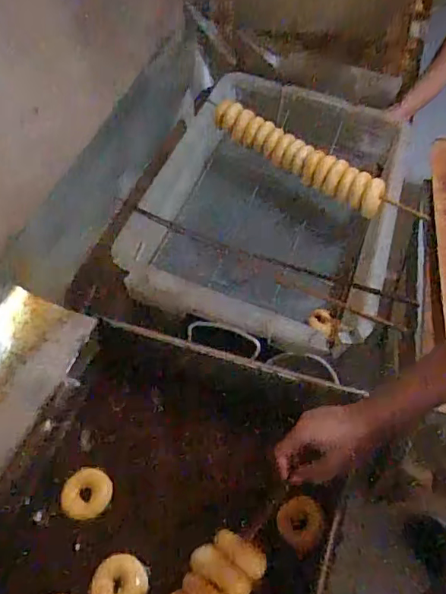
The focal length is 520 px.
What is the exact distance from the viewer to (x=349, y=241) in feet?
3.62

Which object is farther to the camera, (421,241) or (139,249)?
(421,241)

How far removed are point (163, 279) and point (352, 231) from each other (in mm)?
412

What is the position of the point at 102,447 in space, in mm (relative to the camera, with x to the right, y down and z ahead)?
(-194, 245, 862)

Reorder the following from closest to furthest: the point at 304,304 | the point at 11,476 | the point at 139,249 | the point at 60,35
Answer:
the point at 60,35
the point at 11,476
the point at 139,249
the point at 304,304

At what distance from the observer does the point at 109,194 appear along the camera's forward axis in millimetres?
983

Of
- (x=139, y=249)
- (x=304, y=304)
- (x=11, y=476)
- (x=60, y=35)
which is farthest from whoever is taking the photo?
(x=304, y=304)

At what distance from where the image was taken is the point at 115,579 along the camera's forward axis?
0.74 m

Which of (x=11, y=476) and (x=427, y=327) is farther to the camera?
(x=427, y=327)

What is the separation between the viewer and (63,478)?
0.83m

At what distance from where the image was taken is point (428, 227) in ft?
3.54

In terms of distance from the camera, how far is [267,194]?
3.616 ft

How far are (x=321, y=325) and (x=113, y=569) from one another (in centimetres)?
52.6

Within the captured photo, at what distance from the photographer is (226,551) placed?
2.148ft

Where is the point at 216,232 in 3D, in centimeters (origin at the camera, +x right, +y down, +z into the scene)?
(-1.2, -13.1, 105.8)

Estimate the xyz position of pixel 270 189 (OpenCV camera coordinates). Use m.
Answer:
(0.101, -0.227, 1.094)

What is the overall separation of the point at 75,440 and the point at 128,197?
1.491 feet

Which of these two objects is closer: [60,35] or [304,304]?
[60,35]

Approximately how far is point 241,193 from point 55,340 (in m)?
0.49

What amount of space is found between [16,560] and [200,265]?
1.923 ft

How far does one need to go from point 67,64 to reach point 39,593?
76.6 cm

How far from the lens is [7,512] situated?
0.79 m

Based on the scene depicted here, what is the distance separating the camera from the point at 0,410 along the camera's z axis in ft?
2.69
